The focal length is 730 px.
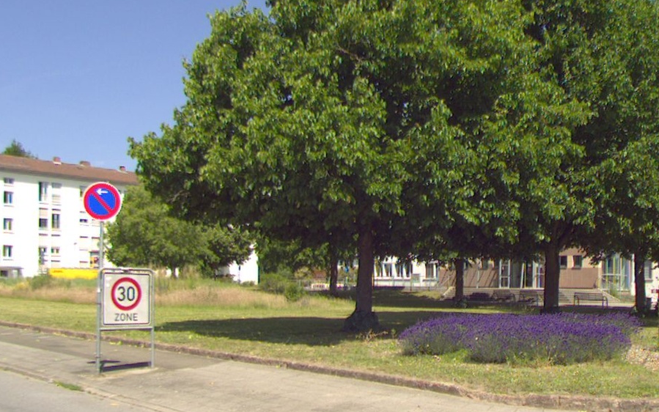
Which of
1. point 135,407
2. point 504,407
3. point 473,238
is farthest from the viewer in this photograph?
point 473,238

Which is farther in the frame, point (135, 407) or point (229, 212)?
point (229, 212)

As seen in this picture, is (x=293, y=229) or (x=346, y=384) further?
(x=293, y=229)

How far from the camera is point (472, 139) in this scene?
1562cm

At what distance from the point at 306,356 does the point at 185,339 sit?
420 centimetres

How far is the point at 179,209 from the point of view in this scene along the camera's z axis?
58.8 ft

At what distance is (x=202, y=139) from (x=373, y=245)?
4948 mm

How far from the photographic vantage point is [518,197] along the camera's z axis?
15.9m

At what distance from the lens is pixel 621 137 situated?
19197 millimetres

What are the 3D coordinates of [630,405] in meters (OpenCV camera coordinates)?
(3.48, 2.20, 8.00)

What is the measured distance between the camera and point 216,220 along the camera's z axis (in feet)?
58.9

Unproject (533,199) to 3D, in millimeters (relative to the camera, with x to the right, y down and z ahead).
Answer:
(4336, -133, 15306)

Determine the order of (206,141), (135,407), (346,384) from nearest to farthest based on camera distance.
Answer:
1. (135,407)
2. (346,384)
3. (206,141)

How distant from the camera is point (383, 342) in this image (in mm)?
14213

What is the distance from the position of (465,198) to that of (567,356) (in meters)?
6.43

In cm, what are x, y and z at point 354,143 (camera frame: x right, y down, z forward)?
(45, -100, 1251)

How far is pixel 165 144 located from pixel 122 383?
6688 millimetres

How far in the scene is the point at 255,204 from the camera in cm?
1731

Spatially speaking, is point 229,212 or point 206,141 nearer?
point 206,141

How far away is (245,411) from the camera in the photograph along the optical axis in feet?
28.2

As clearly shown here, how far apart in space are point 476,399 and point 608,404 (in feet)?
5.25

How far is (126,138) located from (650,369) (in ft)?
37.5

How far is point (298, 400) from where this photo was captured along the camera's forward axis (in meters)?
9.06
